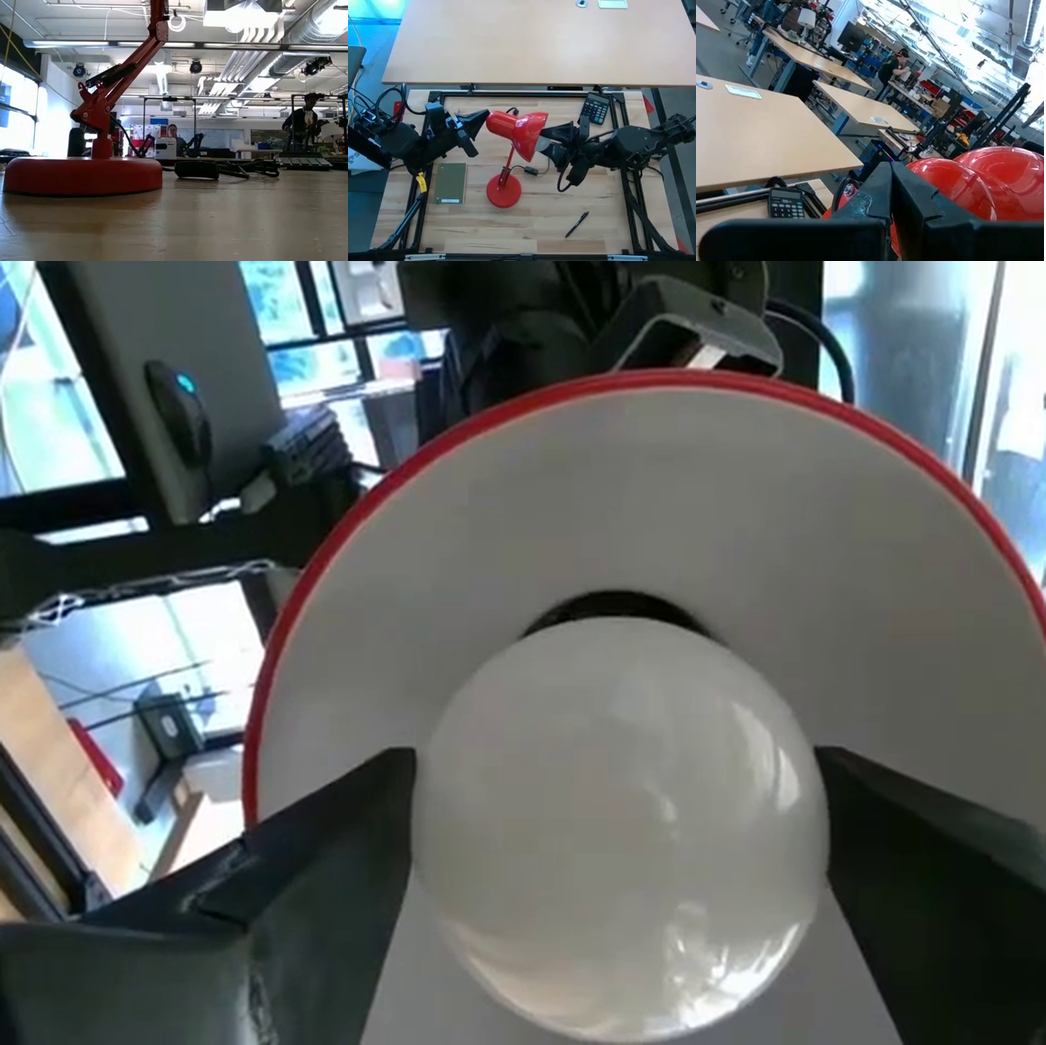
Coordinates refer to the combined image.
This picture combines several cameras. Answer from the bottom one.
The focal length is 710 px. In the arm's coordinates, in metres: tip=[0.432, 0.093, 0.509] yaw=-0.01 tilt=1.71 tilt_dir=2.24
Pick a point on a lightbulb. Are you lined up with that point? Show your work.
Lightbulb: at (615, 821)
Spot straight below the gripper: (619, 774)
Error right in the picture ≈ 0.008 m
Error up in the picture ≈ -0.020 m
Picture right, in the arm's axes = (cos(yaw), sin(yaw)) = (cos(-0.01), sin(-0.01)) = (1.000, -0.010)
Picture up, in the arm's axes = (-sin(yaw), cos(yaw)) = (0.010, 1.000)
Move = error right × picture right + error up × picture up = 0.008 × (1.000, -0.010) + (-0.020) × (0.010, 1.000) = (0.008, -0.020) m
Target = tip + move = (0.432, 0.093) + (0.008, -0.020) = (0.440, 0.073) m
Distance to move = √(0.008² + (-0.020)²) = 0.022 m
Lined up (within 0.02 m)? 0.022 ≥ 0.02, so no
